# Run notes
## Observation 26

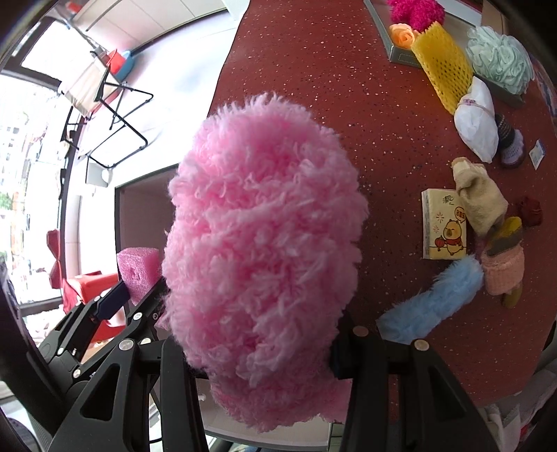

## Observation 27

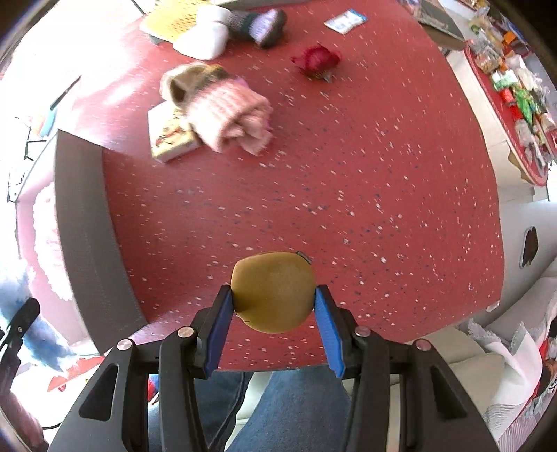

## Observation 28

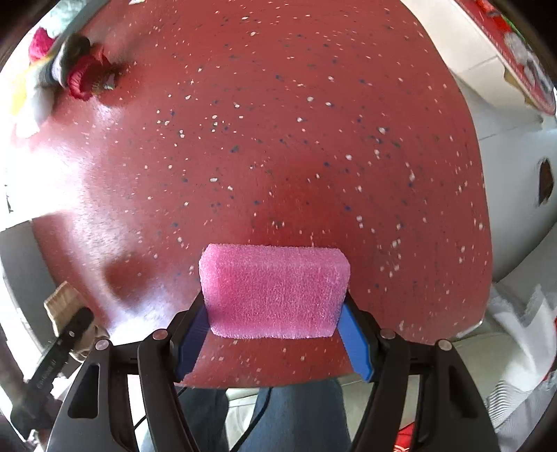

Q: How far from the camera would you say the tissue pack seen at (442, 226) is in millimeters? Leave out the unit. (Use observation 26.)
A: 168
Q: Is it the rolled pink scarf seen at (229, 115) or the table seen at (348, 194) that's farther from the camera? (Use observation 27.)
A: table
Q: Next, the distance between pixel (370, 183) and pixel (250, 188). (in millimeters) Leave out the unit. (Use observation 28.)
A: 57
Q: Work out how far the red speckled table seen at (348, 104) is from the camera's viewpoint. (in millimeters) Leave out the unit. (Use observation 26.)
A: 210
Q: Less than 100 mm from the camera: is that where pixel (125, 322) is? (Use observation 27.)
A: No
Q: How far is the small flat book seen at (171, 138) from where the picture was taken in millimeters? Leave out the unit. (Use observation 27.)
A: 184
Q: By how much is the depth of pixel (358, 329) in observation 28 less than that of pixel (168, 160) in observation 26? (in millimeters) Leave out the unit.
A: 793
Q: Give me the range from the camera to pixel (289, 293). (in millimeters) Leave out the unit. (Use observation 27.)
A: 104
